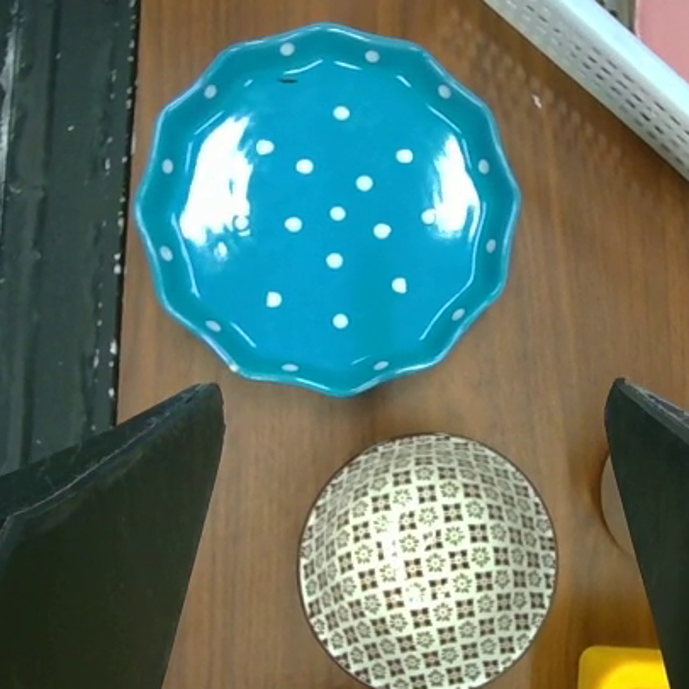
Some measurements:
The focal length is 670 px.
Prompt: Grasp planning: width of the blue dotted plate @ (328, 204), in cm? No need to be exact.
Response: 19

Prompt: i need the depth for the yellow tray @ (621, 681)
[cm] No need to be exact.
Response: 30

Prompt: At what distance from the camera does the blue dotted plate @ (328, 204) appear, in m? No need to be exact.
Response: 0.36

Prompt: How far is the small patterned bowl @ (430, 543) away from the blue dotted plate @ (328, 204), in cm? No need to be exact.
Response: 18

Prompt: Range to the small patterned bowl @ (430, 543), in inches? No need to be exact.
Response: 12

